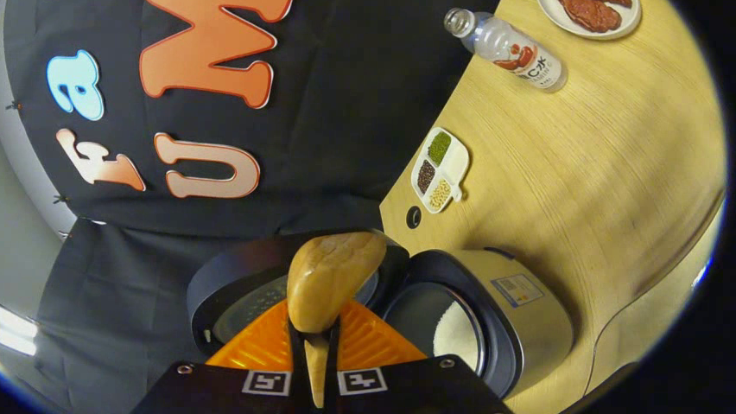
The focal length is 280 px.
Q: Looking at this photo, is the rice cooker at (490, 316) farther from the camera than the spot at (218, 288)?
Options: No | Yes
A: Yes
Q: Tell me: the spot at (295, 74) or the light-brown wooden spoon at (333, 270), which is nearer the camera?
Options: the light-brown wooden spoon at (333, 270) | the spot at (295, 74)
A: the light-brown wooden spoon at (333, 270)
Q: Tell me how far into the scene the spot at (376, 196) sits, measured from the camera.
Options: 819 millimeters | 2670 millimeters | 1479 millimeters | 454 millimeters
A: 819 millimeters
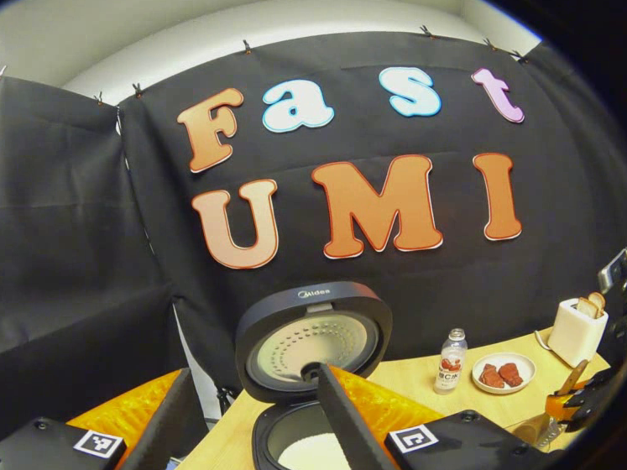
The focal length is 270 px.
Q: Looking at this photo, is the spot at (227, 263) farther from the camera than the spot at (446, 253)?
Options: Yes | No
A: Yes
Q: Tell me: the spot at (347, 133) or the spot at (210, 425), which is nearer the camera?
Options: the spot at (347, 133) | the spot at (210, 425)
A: the spot at (347, 133)
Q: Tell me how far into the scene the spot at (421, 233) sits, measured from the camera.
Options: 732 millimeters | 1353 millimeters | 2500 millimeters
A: 732 millimeters
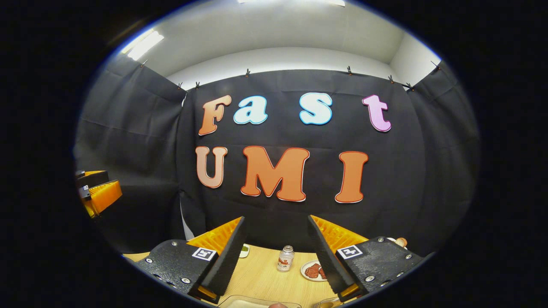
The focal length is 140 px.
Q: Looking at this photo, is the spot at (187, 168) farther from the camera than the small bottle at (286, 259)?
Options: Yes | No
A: Yes
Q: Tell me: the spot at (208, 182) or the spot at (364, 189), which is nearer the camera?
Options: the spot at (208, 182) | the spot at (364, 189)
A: the spot at (364, 189)
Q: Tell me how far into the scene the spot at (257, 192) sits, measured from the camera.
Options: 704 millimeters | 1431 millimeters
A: 704 millimeters
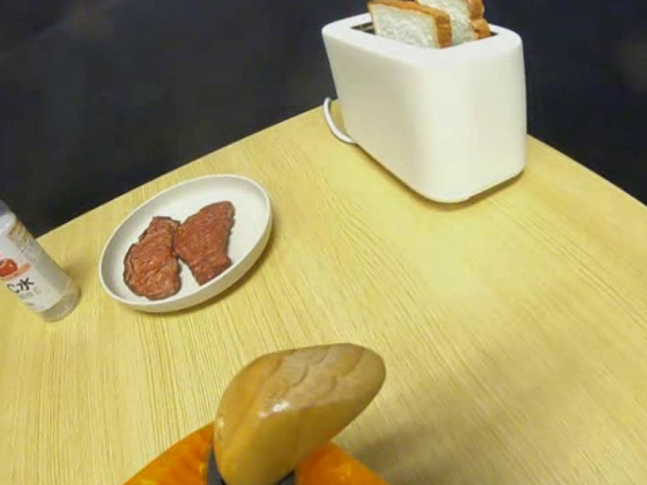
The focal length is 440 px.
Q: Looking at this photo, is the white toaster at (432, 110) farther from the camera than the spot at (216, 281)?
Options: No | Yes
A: No
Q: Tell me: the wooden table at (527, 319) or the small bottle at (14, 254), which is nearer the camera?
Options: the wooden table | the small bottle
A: the wooden table
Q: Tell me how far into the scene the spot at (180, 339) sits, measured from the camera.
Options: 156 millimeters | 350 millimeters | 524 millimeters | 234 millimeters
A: 350 millimeters
